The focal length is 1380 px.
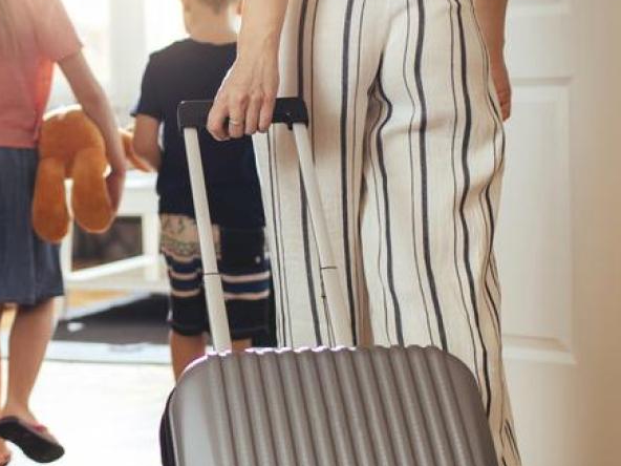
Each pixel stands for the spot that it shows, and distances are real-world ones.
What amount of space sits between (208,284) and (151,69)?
1.70 meters

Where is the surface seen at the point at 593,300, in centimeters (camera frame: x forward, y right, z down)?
(278, 54, 13)

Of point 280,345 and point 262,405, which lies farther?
point 280,345

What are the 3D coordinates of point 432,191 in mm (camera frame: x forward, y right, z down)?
(1631, 138, -48)

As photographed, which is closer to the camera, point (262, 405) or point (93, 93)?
point (262, 405)

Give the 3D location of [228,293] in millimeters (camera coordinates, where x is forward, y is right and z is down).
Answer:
(2985, -178, 130)

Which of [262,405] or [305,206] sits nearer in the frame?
[262,405]

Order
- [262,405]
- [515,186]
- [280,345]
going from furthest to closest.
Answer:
[515,186]
[280,345]
[262,405]

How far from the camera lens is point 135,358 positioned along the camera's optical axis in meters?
4.38

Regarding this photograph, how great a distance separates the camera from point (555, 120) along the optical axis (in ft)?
9.14

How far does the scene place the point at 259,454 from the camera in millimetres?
1218

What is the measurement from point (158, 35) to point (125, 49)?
17 cm

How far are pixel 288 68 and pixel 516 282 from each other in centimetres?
135

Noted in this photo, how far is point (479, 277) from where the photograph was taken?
5.41 ft

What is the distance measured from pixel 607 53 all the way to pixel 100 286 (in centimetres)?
348

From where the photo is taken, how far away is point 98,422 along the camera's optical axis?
3.45 meters

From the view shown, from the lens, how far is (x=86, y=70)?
2959 millimetres

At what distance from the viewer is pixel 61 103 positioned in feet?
19.8

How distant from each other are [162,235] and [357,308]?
140cm

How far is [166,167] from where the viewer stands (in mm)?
3020

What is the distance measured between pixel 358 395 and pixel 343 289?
0.36 m

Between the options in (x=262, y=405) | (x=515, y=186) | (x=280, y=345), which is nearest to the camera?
(x=262, y=405)

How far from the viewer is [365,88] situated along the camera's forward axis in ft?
5.34
